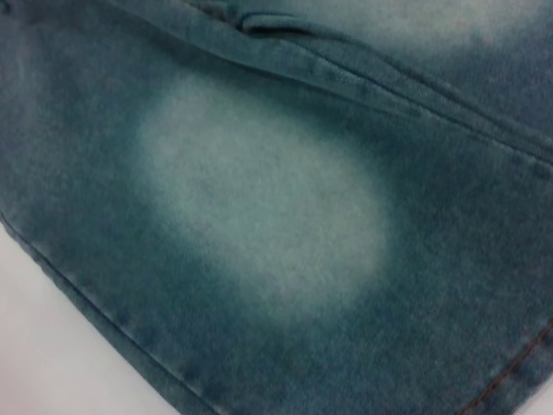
How far off is pixel (419, 325) from the shorts @ (353, 292), in m? Roughly is fine.
-> 0.03 m
What distance separates pixel (23, 66) from the camera?
[1] 0.70 m
[2] 0.41 m
[3] 1.18 m
[4] 2.00 m
-> [2]
Need depth of the shorts @ (353, 292) from the camera.
[1] 0.54 m
[2] 0.27 m
[3] 1.07 m
-> [2]
From pixel (467, 350), how far is pixel (161, 272)?
[1] 0.08 m
[2] 0.04 m
[3] 0.16 m
-> [3]
What is the depth value of pixel (218, 382)?
[1] 0.15 m
[2] 0.28 m
-> [2]
